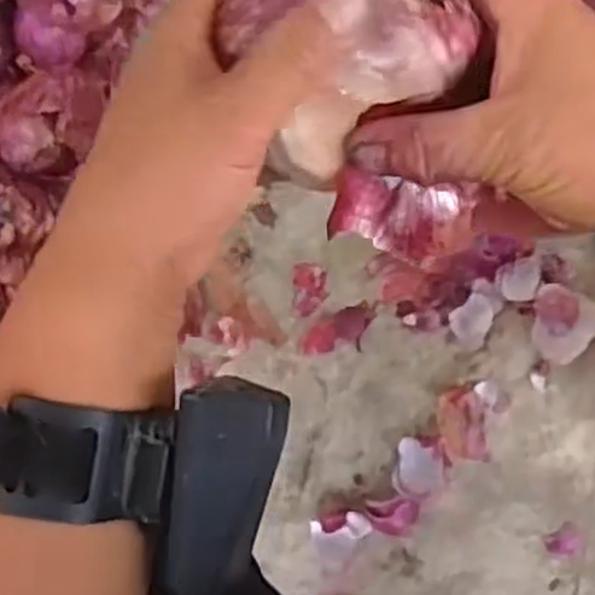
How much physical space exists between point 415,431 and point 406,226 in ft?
1.65

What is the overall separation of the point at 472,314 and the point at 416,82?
518mm

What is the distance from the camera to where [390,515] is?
0.77 metres

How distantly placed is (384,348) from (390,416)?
6.3 cm

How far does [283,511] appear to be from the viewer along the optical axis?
79.3 centimetres

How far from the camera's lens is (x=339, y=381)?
0.80 m

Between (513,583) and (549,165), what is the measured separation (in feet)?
1.98

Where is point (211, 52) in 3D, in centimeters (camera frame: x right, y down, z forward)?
(-2.9, -8.2, 28.6)

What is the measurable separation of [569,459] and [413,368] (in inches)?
6.21

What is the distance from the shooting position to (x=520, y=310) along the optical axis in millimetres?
778

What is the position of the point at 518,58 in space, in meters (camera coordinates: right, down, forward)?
(0.069, -0.075, 0.277)

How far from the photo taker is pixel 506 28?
27.9 centimetres

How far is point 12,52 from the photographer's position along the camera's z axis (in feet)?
2.50

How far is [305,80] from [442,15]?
0.195 feet

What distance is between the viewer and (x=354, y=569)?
77.9 cm

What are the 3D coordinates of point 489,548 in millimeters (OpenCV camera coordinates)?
(171, 226, 781)

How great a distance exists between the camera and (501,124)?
0.28 meters

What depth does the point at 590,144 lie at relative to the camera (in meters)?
0.27
